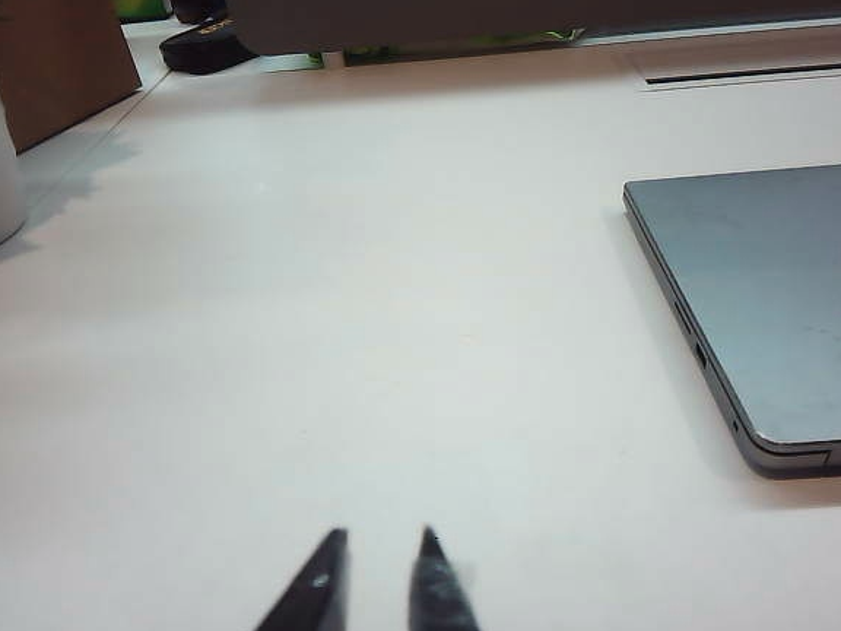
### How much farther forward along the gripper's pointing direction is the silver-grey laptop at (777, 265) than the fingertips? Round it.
Along where the gripper points, the separation between its tips and the silver-grey laptop is 0.25 metres.

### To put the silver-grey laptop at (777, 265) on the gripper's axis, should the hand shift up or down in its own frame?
In the tool frame, the vertical direction toward the silver-grey laptop at (777, 265) is down.

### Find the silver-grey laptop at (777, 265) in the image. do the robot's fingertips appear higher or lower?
The robot's fingertips are lower in the image.

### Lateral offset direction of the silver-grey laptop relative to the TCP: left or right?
The silver-grey laptop is positioned to the gripper's right.

